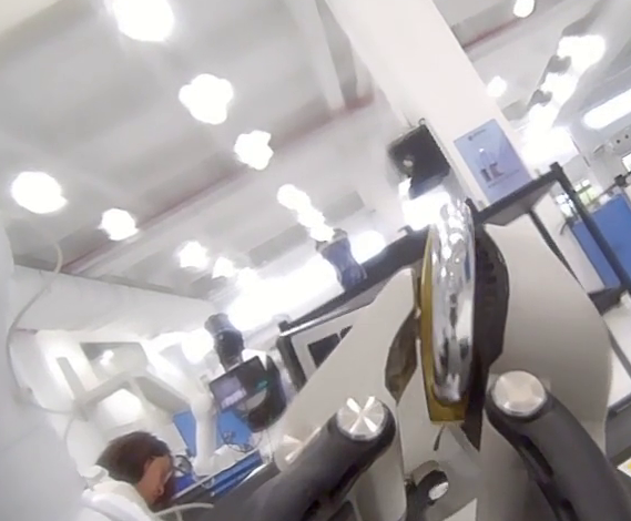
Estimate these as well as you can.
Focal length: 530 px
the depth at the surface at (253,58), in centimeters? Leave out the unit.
432.7
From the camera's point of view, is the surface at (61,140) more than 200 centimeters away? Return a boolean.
true
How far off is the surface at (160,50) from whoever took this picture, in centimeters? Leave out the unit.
395.5
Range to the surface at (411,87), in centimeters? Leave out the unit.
311.6
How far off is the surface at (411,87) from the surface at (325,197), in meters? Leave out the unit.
3.229
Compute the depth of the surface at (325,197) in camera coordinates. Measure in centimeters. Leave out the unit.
630.0
